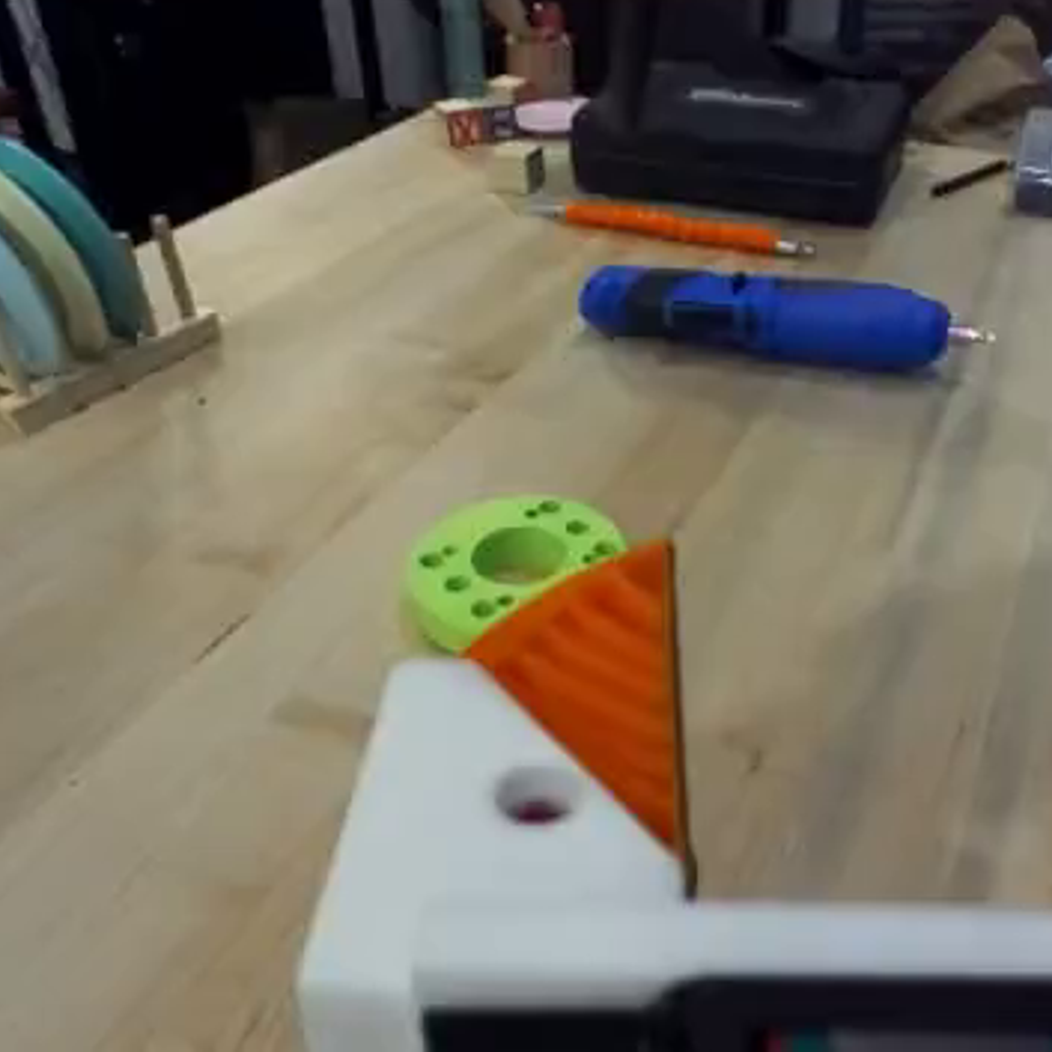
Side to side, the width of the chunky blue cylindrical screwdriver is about 4.3 cm.
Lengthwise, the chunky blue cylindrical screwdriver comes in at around 22.9 cm.
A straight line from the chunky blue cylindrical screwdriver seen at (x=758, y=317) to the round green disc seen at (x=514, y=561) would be 21.8 cm long.
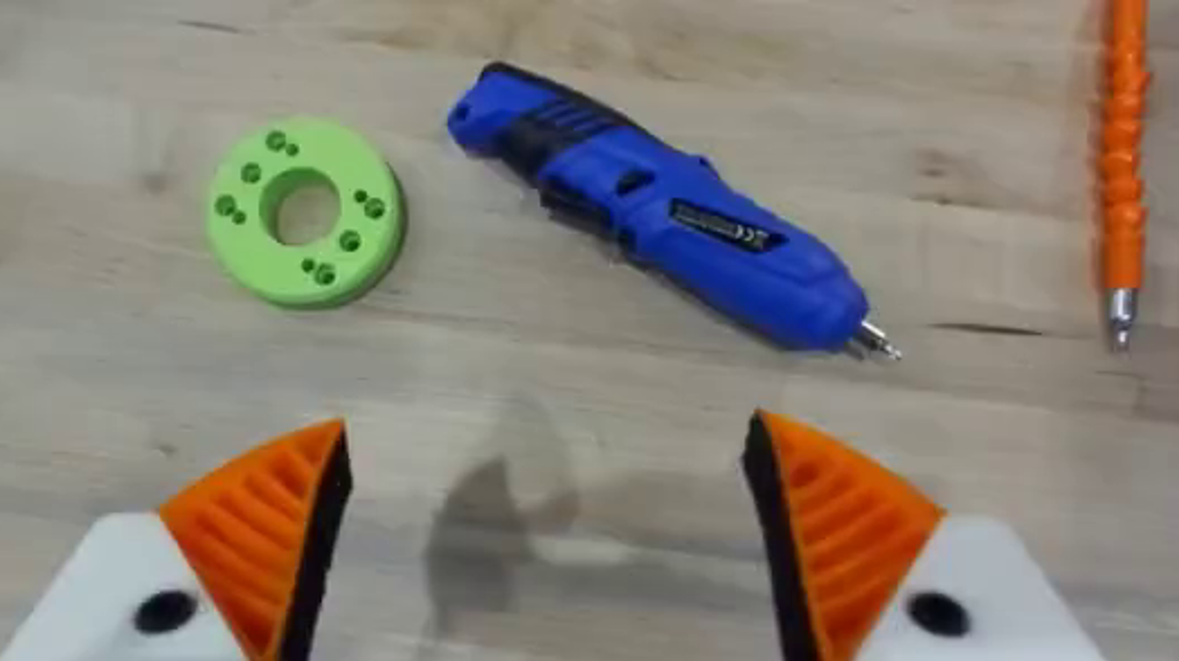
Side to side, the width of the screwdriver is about 5.0 cm.
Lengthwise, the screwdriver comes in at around 23.1 cm.
